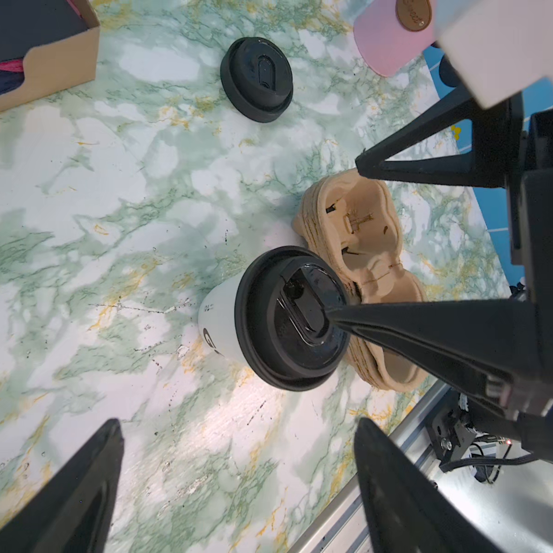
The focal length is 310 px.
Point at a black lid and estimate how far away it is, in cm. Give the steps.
Position in the image: (256, 70)
Endpoints: (232, 103), (282, 53)
Size in pixels = sqrt((282 - 232)^2 + (103 - 53)^2) = 71 px
Actual size ≈ 8.4 cm
Distance = focal length * actual size / size in pixels = 310 * 8.4 / 71 = 36.7 cm
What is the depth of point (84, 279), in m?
0.249
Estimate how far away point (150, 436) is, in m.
0.253
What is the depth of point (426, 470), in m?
0.399
